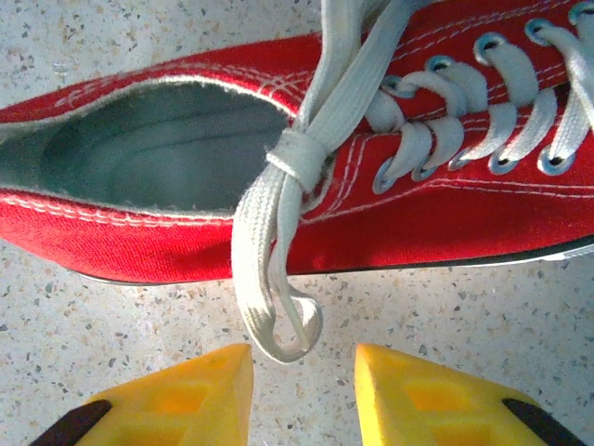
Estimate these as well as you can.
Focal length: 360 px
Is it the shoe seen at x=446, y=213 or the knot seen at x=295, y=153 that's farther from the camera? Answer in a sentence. Ranking the shoe seen at x=446, y=213 and the knot seen at x=295, y=153 by depth, the farther comes out as the shoe.
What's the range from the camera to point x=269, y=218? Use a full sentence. The distance between the camera and point x=269, y=218 comes out to 7.2 cm.
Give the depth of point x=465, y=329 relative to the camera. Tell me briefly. The camera is separated from point x=465, y=329 by 14.3 cm.
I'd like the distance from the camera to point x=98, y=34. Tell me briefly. Point x=98, y=34 sits 14.2 cm from the camera.
